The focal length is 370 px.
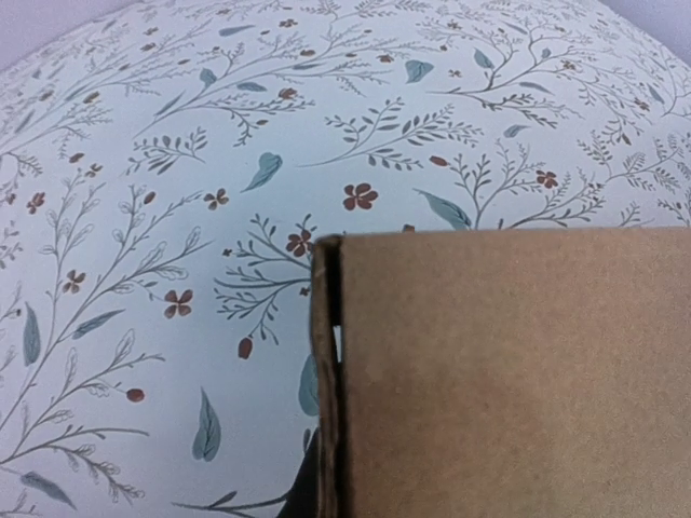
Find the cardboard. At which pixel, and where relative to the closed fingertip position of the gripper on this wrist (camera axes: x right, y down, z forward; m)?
(507, 378), offset (0.021, -0.037, -0.050)

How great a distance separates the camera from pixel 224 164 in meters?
0.18

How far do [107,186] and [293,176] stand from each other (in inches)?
4.26

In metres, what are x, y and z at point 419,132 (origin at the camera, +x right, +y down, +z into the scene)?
(0.043, -0.067, 0.192)

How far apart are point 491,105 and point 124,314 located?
23.5 centimetres

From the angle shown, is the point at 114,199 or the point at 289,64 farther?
the point at 289,64

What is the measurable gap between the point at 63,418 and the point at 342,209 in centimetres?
15.6

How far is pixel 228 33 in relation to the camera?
261mm

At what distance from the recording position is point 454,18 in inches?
10.94

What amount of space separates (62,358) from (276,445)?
0.10 m

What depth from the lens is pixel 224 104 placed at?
208mm

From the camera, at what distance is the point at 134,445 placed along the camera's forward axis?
0.366 feet

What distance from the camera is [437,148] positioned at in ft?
0.61

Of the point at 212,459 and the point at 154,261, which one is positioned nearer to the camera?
the point at 212,459

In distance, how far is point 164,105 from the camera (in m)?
0.21

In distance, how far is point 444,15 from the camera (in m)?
0.28

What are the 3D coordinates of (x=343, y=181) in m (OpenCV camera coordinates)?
(0.001, -0.034, 0.174)

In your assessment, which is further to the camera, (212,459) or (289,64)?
(289,64)
